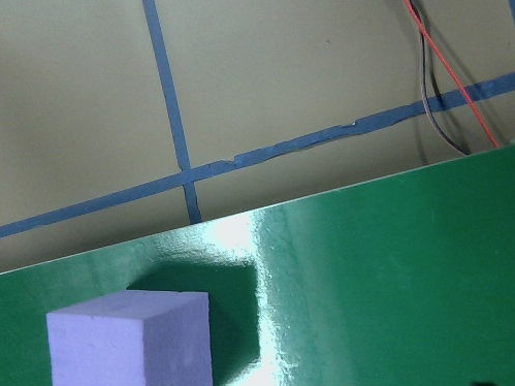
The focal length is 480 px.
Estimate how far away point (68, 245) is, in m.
0.408
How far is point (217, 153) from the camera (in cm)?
35.1
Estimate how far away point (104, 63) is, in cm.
38.6
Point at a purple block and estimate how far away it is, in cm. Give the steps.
Pixel: (122, 344)
Edges: (52, 370), (210, 357)
Span in pixels = √((210 − 52)² + (370 − 357)²) = 159 px
Actual span ≈ 8.0 cm
Distance = focal length × actual span / span in pixels = 480 × 8.0 / 159 = 24.2 cm
